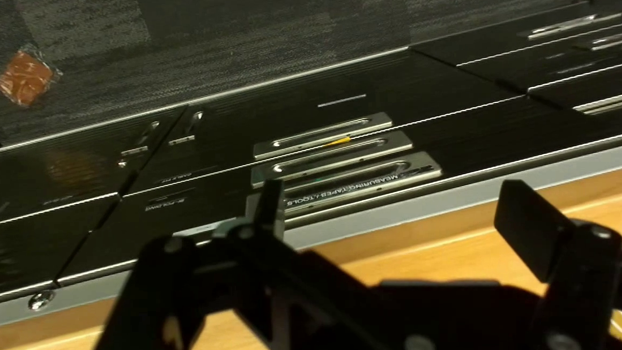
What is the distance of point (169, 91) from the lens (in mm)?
1081

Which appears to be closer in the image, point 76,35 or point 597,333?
point 597,333

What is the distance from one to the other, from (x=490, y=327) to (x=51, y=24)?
1251 mm

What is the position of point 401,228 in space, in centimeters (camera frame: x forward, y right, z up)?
(34.2, 7.9, -4.6)

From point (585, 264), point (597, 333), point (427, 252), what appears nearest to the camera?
point (597, 333)

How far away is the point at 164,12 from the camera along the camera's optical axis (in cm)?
102.3

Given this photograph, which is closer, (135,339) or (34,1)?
(135,339)

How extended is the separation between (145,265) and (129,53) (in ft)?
3.613

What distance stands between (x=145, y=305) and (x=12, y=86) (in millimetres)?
1279

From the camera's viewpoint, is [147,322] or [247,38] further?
[247,38]

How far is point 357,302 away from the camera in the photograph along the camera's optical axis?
0.079 m

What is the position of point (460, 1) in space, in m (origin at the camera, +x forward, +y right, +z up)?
(1.029, 0.395, 0.456)

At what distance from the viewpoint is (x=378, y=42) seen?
1.061 metres

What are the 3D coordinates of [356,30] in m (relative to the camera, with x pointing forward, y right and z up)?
(1.050, 0.122, 0.387)

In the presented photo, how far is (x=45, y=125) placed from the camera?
1.107 metres

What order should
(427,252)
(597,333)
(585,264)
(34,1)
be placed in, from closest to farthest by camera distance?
(597,333) < (585,264) < (427,252) < (34,1)

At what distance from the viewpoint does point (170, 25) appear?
1.033 metres

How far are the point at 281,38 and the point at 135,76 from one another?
15.87 inches

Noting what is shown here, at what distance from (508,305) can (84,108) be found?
1223mm

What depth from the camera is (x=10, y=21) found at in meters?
1.024

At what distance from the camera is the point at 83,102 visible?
108.8 centimetres

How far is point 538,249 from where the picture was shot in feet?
0.429

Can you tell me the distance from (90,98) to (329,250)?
99.6 centimetres
